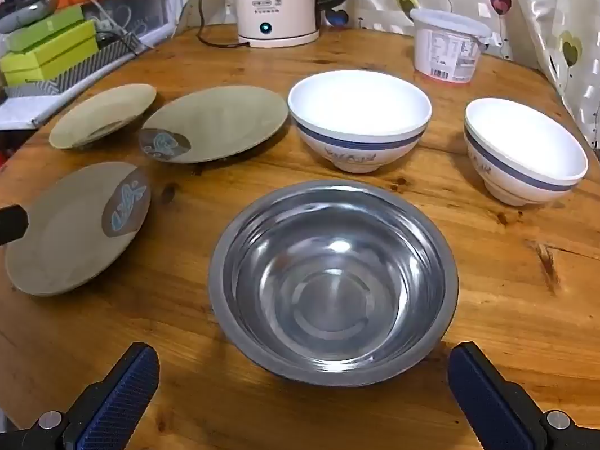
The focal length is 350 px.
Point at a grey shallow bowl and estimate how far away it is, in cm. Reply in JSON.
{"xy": [334, 283], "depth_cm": 20.9}
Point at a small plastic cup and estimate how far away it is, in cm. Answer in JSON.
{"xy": [449, 41], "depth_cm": 35.7}
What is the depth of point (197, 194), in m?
0.27
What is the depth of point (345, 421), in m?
0.16
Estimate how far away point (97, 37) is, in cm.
54.0
